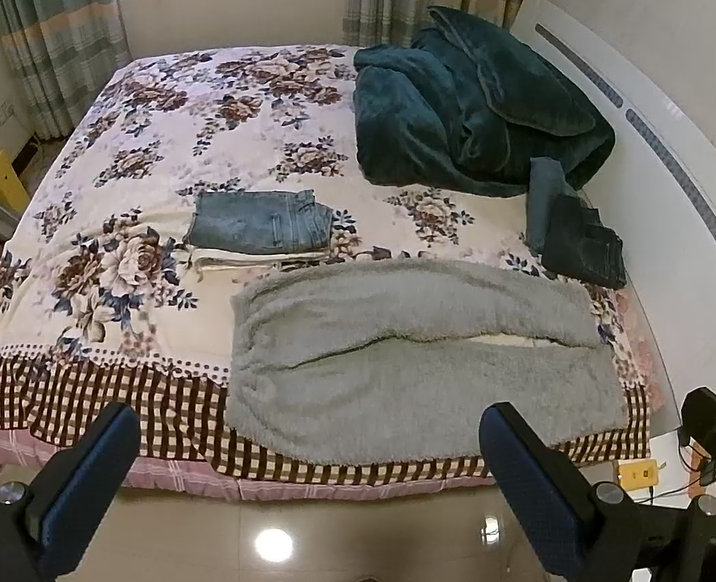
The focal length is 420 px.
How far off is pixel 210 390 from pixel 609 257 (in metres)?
1.09

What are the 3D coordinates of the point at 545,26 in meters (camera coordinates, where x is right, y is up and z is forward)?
(0.864, 1.133, 1.385)

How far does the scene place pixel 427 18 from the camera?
66.75 inches

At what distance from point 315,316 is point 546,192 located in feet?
2.28

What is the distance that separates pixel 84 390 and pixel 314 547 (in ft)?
2.37

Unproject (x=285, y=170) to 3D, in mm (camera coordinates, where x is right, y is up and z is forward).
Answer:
(-202, 343, 1118)

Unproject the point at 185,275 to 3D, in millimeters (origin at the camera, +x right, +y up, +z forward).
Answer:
(-393, 35, 874)

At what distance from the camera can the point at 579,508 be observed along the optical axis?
75 mm

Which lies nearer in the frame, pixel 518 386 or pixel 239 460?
pixel 239 460

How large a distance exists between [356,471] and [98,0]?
2259 millimetres

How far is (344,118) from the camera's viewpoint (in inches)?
50.48

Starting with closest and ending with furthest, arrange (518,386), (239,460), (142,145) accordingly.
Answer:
1. (239,460)
2. (518,386)
3. (142,145)

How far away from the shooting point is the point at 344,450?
2.253ft

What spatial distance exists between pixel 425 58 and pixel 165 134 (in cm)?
91.7

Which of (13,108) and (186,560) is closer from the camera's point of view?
(186,560)

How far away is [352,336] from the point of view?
0.81 metres

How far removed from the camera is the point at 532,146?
3.536 ft

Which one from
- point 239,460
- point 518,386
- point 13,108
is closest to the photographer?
point 239,460

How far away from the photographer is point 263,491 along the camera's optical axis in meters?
0.70

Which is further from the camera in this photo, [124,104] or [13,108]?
[13,108]

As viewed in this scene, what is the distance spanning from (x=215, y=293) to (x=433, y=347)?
48.0 cm

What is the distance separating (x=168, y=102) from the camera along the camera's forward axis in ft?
4.28

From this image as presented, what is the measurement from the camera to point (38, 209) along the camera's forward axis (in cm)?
98.0
